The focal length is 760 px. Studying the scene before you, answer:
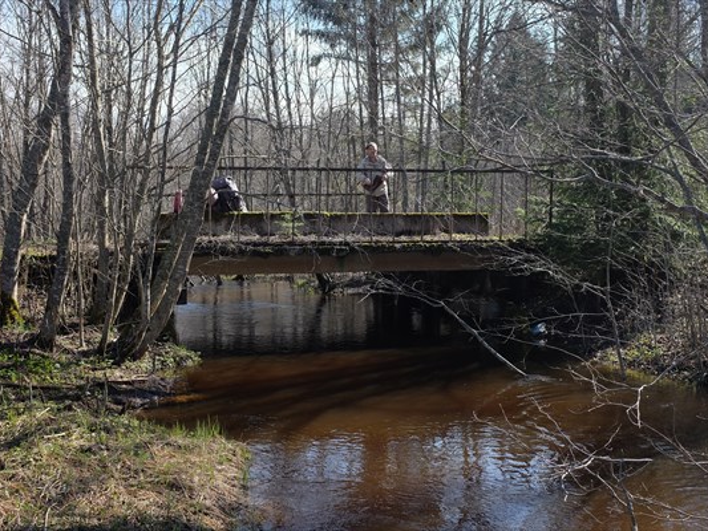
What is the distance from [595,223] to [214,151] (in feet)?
23.5

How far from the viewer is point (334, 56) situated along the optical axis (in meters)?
27.1

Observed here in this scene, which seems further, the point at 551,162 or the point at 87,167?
the point at 87,167

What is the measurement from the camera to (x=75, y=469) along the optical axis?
6.80 meters

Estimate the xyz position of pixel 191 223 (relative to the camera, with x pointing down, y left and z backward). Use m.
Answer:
(-0.63, 2.43, -11.36)

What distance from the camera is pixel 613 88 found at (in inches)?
226

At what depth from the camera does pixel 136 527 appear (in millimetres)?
6102

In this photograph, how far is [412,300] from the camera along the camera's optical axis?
2088 centimetres

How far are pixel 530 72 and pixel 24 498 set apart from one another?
322 inches

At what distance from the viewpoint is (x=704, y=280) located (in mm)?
12150

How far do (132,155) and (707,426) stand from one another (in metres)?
8.76

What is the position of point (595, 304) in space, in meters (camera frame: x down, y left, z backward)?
(0.81, -5.00, -15.69)

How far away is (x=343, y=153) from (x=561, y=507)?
25.4 metres

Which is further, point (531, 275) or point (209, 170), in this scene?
point (531, 275)

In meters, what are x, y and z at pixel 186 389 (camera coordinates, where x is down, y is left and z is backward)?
(1.95, 2.62, -11.86)

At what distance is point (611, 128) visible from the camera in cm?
1210

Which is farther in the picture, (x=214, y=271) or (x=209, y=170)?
(x=214, y=271)

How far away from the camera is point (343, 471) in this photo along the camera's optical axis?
8.28 m

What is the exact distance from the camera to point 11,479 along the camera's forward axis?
250 inches

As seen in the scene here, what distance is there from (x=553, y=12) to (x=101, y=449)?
5714mm

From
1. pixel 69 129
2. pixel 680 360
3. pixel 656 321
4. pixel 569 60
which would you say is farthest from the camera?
pixel 656 321

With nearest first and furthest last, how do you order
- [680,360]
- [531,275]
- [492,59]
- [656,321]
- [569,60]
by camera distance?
1. [680,360]
2. [569,60]
3. [492,59]
4. [656,321]
5. [531,275]

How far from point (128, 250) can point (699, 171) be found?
863cm
